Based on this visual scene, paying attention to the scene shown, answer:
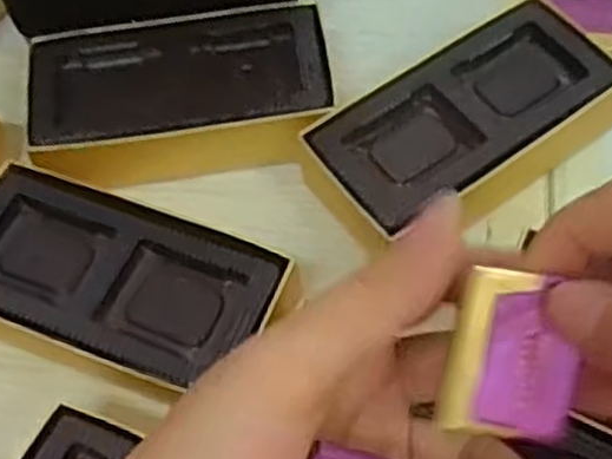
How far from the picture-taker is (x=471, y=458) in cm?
22.8

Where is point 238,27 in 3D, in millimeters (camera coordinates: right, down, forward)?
(-26, -79, 360)

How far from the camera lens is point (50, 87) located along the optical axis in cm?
35.2

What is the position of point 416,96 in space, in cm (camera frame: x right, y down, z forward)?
(4.2, -5.0, 34.0)

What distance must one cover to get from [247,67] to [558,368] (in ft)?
0.612

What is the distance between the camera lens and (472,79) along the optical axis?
342 millimetres

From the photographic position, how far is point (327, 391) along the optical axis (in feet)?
0.625

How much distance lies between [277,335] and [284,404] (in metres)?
0.014

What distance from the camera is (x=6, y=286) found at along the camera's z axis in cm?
31.5

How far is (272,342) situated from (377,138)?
0.513 feet

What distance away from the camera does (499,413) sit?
0.687ft

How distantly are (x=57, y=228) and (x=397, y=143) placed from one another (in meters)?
0.125

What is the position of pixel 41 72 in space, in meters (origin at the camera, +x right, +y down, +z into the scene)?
(-0.100, -0.059, 0.356)

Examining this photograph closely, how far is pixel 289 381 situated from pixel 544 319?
0.205 feet

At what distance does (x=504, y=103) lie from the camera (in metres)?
0.339

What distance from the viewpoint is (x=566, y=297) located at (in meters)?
0.205

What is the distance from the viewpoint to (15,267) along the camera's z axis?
31.8cm
